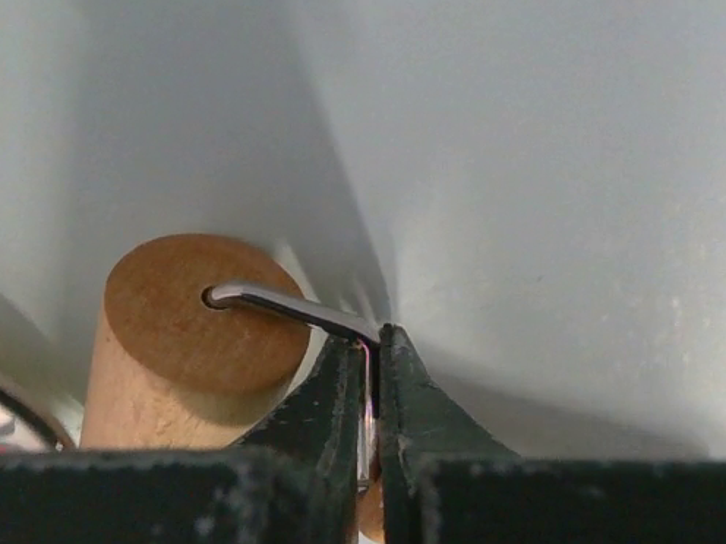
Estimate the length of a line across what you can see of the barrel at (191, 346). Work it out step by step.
Physical size ≈ 4.1 cm
Endpoints: (97, 335), (302, 359)
Apparent size = √((302 - 97)² + (359 - 335)²) = 206 px
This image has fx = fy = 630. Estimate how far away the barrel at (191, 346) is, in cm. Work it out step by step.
Depth = focal length · physical size / apparent size = 630 · 4.1 / 206 = 12.5 cm
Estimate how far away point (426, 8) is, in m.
0.104
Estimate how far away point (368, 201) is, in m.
0.130
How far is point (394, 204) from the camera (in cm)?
13.0
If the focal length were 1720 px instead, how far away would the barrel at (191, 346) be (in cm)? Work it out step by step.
Depth = focal length · physical size / apparent size = 1720 · 4.1 / 206 = 34.2 cm
